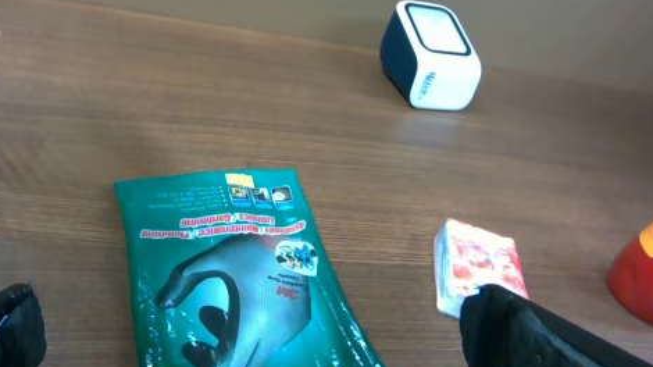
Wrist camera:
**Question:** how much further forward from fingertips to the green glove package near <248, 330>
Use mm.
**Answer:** 105

